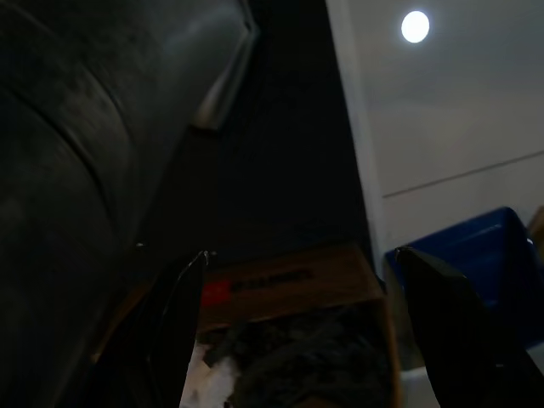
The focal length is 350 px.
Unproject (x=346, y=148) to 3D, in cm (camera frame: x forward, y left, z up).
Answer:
(56.7, -12.1, 8.5)

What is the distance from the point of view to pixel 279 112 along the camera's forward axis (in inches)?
20.99

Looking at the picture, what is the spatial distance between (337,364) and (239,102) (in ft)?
1.351

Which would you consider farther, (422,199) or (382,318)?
(422,199)

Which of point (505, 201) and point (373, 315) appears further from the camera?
point (505, 201)

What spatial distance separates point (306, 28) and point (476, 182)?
408mm

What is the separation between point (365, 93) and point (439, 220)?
0.938ft

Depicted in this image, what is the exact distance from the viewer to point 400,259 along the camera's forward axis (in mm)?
108

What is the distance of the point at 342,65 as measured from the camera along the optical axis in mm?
525

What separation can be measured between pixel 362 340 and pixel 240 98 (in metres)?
0.398

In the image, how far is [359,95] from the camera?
0.543 meters

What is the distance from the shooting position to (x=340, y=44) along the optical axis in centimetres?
51.4

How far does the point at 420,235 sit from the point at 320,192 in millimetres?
228

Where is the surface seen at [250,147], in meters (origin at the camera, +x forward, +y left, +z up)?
(0.544, 0.036, 0.083)

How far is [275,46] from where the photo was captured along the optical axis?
50.4 cm

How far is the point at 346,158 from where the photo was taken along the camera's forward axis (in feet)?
1.880

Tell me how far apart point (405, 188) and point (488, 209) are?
6.97 inches

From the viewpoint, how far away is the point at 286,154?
0.555 metres

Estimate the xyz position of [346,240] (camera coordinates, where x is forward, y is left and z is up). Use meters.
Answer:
(0.623, -0.133, -0.074)

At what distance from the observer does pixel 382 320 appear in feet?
1.597
